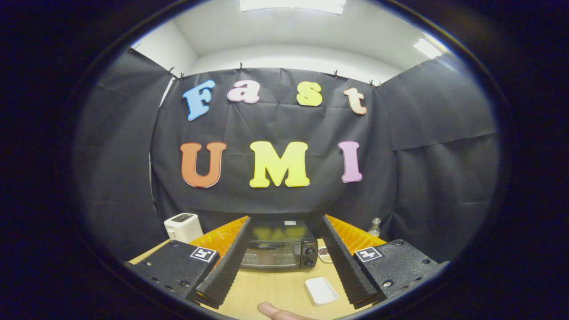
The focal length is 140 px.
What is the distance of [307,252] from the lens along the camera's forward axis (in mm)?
369

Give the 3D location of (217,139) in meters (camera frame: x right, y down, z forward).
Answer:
(-0.428, -0.154, 0.778)

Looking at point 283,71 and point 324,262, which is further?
point 283,71

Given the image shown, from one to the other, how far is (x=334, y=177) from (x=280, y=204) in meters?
0.369

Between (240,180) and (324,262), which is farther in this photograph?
(240,180)

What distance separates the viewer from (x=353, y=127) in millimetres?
912

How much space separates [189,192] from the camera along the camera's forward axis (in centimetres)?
69.2

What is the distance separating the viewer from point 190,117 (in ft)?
2.505

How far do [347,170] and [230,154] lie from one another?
0.715 metres

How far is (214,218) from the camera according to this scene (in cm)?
69.4

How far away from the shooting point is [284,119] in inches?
33.55

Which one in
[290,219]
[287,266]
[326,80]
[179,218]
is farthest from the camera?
[326,80]

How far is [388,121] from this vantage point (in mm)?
933

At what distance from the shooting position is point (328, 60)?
1.025 meters

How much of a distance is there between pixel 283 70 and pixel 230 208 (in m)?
1.178

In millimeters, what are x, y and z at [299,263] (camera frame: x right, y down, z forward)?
(40, 414, 383)

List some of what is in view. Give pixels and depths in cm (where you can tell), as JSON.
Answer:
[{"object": "white toaster", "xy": [183, 226], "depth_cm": 45.0}, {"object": "small bottle", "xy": [374, 226], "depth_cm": 54.6}, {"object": "black toaster oven", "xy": [279, 248], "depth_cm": 37.1}, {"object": "white rectangular dish", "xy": [321, 291]}, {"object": "wooden table", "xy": [275, 289]}]

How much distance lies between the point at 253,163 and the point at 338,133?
57.8cm
